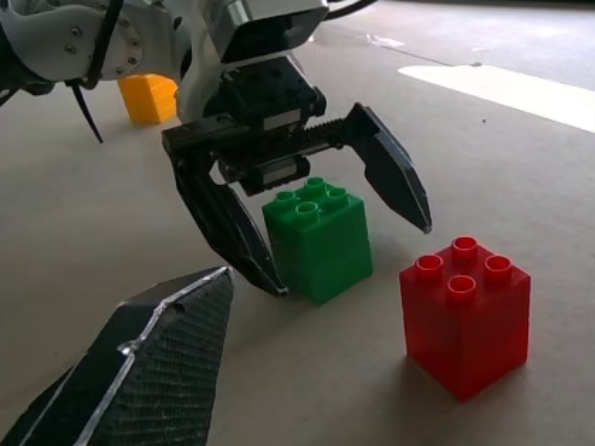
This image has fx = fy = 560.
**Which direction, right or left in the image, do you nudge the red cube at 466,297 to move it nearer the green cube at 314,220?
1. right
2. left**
2.

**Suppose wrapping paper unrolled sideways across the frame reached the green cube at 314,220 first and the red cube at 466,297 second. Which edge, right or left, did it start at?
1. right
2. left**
2.

